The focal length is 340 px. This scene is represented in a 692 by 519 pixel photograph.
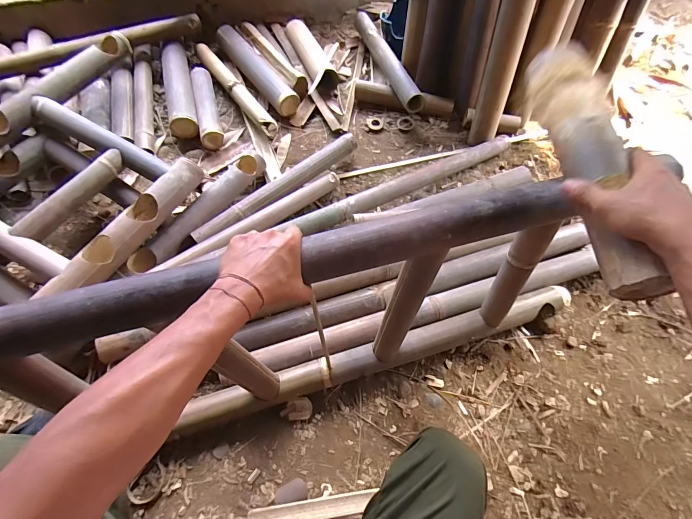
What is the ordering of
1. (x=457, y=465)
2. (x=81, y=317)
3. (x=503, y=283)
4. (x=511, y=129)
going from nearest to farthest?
(x=81, y=317) < (x=457, y=465) < (x=503, y=283) < (x=511, y=129)

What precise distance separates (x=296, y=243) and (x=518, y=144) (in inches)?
39.70

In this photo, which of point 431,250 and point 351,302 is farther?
point 351,302

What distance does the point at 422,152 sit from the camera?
3.648ft

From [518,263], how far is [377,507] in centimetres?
44.1

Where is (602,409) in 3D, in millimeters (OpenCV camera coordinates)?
(562, 328, 749)

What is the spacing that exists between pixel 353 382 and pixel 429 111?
915mm

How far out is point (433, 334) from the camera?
75.0 cm

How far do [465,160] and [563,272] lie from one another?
0.409 m

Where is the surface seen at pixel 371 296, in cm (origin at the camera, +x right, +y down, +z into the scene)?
(6.0, 8.5, 79.2)

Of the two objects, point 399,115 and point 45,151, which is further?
point 399,115

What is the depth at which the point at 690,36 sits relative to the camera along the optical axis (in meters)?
1.457

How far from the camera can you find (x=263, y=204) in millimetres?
926

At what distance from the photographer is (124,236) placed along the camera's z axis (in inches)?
30.58

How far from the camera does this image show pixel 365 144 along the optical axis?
1.122m

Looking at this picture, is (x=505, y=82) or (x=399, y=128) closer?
(x=505, y=82)

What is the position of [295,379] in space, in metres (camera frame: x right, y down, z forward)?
(-0.102, 0.243, 0.692)

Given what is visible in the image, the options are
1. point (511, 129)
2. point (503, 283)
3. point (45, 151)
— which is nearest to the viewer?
point (503, 283)

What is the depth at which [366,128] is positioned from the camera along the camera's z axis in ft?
3.787

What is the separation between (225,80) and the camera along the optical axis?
1.140 m

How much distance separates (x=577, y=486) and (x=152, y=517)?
0.818 metres

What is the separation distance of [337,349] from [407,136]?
0.771 metres

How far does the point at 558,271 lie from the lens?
82.4 centimetres
